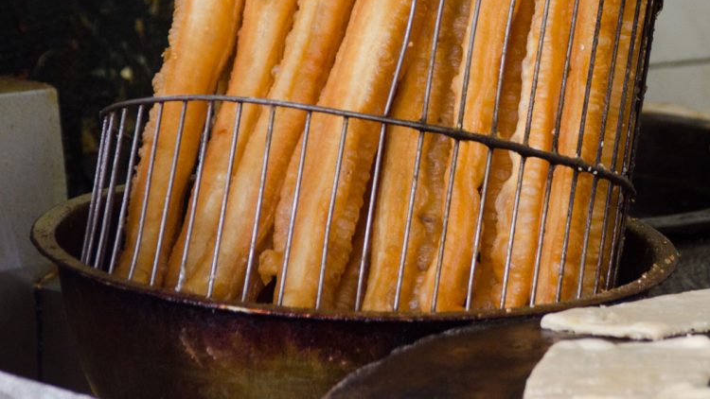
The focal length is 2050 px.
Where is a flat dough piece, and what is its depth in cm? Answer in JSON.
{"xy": [690, 311], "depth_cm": 115.1}
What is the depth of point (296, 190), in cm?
119.9
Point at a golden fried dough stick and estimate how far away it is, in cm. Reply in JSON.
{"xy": [289, 86], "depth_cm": 124.4}
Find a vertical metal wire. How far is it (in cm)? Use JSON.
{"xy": [194, 197], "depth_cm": 125.1}
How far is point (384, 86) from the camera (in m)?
1.222
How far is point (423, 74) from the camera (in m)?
1.248
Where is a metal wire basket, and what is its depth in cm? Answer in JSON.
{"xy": [452, 140], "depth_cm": 123.9}
